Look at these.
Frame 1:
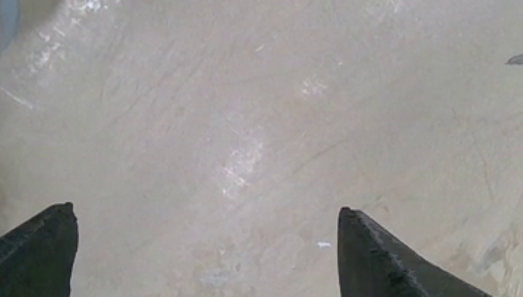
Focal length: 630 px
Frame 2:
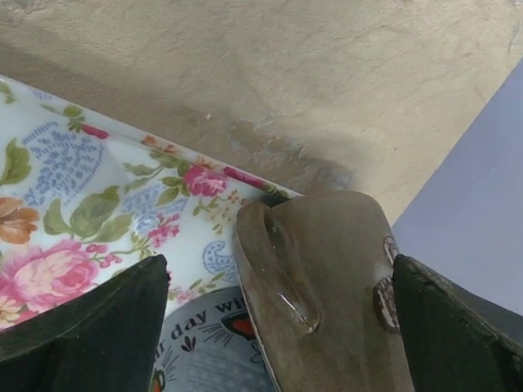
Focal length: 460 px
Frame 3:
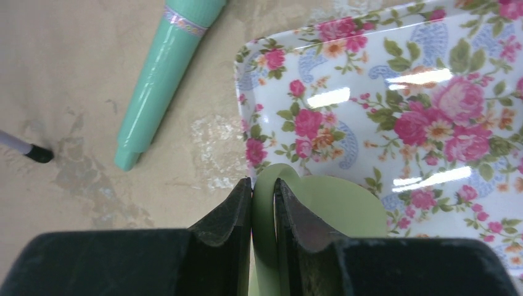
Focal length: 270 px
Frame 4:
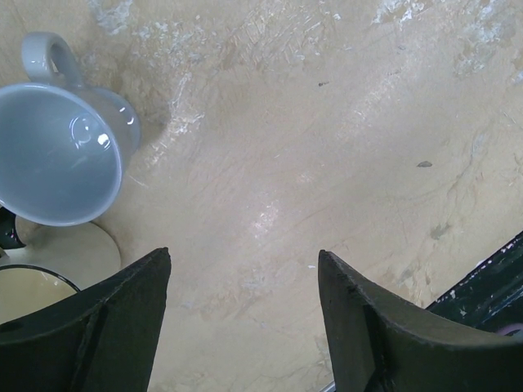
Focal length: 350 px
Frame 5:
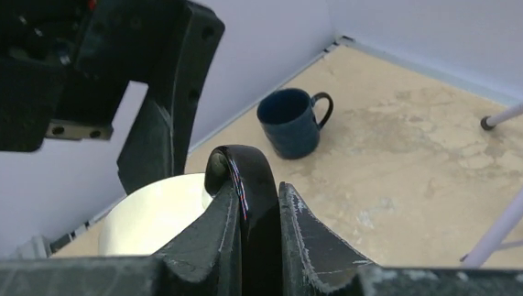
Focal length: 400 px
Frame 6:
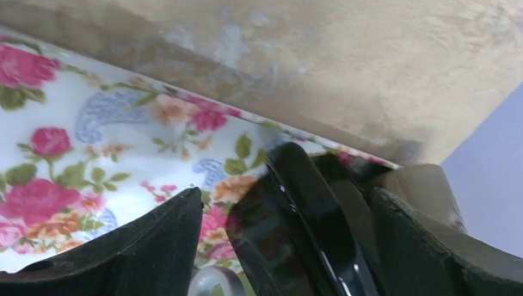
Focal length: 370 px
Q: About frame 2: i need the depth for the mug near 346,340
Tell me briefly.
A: About 14.5 cm.
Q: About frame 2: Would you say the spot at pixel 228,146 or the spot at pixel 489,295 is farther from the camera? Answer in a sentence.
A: The spot at pixel 489,295 is further away.
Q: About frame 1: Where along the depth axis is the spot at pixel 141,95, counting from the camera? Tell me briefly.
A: Approximately 31.8 cm.
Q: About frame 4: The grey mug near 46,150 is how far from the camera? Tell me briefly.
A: 23.4 cm or so.
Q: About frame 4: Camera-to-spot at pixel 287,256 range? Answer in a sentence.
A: The camera is 35.3 cm from the spot at pixel 287,256.
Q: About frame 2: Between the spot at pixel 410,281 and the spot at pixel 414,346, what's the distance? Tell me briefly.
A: Straight line: 1.8 cm.
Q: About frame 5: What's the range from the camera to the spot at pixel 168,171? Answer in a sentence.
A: I'd estimate 18.7 cm.
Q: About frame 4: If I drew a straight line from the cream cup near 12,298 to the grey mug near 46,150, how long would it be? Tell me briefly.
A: Roughly 11.2 cm.
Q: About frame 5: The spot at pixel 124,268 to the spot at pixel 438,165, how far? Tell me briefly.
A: Around 58.8 cm, point to point.
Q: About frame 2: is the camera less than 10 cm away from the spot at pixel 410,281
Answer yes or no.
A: no
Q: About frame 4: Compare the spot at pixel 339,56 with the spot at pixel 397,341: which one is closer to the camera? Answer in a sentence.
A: That would be the spot at pixel 397,341.
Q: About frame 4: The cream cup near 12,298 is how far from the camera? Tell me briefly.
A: 25.2 cm.
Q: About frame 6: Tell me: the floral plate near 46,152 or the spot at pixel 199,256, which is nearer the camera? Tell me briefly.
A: The floral plate near 46,152, I think.
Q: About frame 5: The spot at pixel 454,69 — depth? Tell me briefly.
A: About 67.1 cm.
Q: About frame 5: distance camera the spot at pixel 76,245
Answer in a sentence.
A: It's roughly 69.4 cm from the lens.
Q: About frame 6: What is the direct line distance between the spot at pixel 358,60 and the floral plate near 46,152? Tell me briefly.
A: Approximately 12.9 cm.
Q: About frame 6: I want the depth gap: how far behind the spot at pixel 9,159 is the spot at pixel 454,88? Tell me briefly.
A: Around 8.8 cm, I think.
